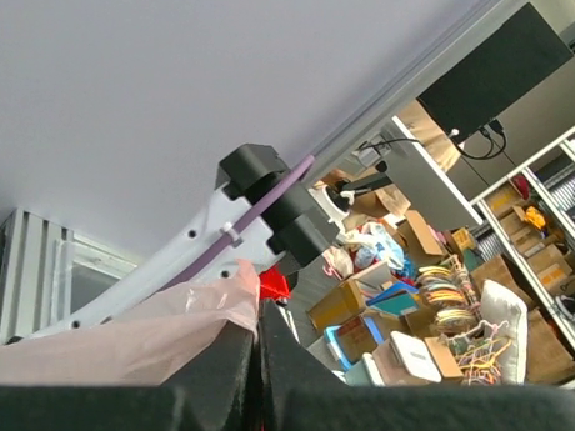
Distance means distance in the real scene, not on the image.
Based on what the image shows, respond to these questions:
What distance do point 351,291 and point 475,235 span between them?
1.633m

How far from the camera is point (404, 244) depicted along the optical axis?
11.682ft

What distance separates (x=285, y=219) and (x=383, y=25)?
41.6 centimetres

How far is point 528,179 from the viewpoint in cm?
378.4

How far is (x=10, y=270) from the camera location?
0.675 metres

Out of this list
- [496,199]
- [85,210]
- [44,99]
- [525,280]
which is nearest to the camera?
[44,99]

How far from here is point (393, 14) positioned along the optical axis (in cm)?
68.4

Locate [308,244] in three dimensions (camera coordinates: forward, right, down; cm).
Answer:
(35.9, 1.3, 1.9)

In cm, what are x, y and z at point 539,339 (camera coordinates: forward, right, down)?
(324.6, 150.8, 74.5)

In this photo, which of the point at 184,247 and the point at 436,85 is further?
the point at 436,85

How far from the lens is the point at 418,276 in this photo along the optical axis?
324.1 centimetres

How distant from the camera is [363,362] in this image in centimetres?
239.4

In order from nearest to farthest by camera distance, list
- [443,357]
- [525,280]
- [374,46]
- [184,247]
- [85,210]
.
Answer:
1. [184,247]
2. [374,46]
3. [85,210]
4. [443,357]
5. [525,280]

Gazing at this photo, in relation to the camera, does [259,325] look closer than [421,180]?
Yes

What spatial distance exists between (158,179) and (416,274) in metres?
2.727

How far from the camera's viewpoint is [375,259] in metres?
3.140

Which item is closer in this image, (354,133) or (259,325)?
(259,325)

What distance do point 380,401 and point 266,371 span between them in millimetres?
59

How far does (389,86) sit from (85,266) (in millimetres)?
505

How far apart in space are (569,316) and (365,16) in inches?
123.70

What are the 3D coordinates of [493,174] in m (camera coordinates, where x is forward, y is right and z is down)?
(4.075, 1.528, -0.304)

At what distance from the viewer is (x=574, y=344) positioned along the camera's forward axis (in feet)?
10.315

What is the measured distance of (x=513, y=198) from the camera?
3.822 meters
